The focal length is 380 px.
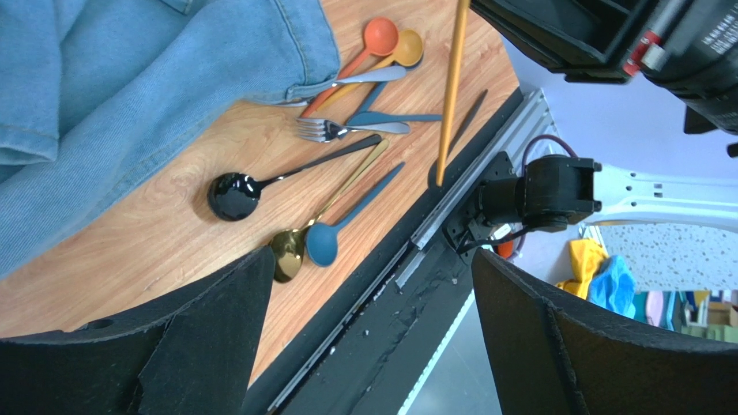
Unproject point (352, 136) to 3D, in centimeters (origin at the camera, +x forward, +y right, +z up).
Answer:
(40.3, -2.3, 8.0)

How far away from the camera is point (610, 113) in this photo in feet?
2.226

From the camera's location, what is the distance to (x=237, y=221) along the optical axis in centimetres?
31.5

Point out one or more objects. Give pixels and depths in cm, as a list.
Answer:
- orange spoon (380, 36): 42.5 cm
- black spoon (232, 195): 29.0 cm
- gold spoon (286, 249): 31.9 cm
- blue spoon (322, 245): 35.4 cm
- silver fork (325, 129): 37.5 cm

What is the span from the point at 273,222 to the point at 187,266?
0.079 metres

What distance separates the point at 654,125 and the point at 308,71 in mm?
645

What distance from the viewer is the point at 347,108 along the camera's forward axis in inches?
15.85

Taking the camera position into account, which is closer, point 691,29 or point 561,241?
point 691,29

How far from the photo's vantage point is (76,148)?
0.219 metres

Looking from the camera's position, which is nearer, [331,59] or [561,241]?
[331,59]

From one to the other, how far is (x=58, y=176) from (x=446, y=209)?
1.300 feet

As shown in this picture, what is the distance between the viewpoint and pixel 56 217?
0.214 metres

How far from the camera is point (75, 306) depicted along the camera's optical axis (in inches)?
9.49

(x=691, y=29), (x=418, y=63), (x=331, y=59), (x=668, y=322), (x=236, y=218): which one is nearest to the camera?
(x=691, y=29)

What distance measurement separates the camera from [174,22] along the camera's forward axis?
279 mm

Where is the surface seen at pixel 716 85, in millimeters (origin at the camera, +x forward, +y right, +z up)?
(197, 182, 67)

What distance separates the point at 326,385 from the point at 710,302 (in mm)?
4755

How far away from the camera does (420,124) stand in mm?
478
